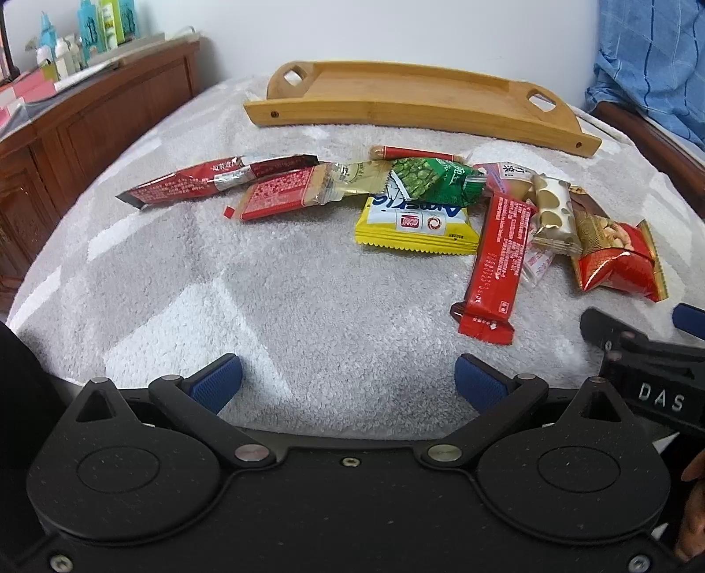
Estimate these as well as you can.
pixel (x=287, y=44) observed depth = 597 millimetres
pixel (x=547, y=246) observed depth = 165 millimetres
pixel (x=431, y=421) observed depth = 134 millimetres
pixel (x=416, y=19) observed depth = 542 millimetres
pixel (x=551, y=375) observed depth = 142 millimetres
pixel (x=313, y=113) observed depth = 282 millimetres
